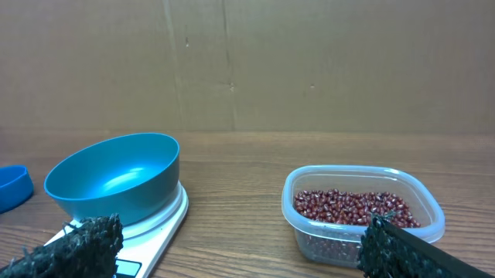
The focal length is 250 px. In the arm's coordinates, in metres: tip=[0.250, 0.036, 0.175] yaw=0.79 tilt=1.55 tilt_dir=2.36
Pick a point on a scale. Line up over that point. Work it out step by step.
Scale: at (148, 235)
Going straight down, the gripper lands: below the image
Error right in the image ≈ -0.134 m
Error up in the image ≈ 0.159 m
Image right, in the arm's axes = (cos(yaw), sin(yaw)) = (cos(0.79), sin(0.79)) = (0.704, 0.710)
Image up, in the arm's axes = (-sin(yaw), cos(yaw)) = (-0.710, 0.704)
Move = error right × image right + error up × image up = -0.134 × (0.704, 0.710) + 0.159 × (-0.710, 0.704) = (-0.207, 0.017) m
Target = tip + move = (0.250, 0.036) + (-0.207, 0.017) = (0.043, 0.053) m
Distance to move = √((-0.207)² + 0.017²) = 0.208 m
Lined up to begin with (within 0.02 m)? 0.208 ≥ 0.02, so no
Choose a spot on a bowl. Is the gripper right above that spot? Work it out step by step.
Bowl: at (117, 177)
Going straight down, the gripper lands: below the image
Error right in the image ≈ -0.214 m
Error up in the image ≈ 0.260 m
Image right, in the arm's axes = (cos(yaw), sin(yaw)) = (cos(0.79), sin(0.79)) = (0.704, 0.710)
Image up, in the arm's axes = (-sin(yaw), cos(yaw)) = (-0.710, 0.704)
Move = error right × image right + error up × image up = -0.214 × (0.704, 0.710) + 0.260 × (-0.710, 0.704) = (-0.335, 0.031) m
Target = tip + move = (0.250, 0.036) + (-0.335, 0.031) = (-0.085, 0.067) m
Distance to move = √((-0.335)² + 0.031²) = 0.336 m
Lined up (within 0.02 m)? 0.336 ≥ 0.02, so no
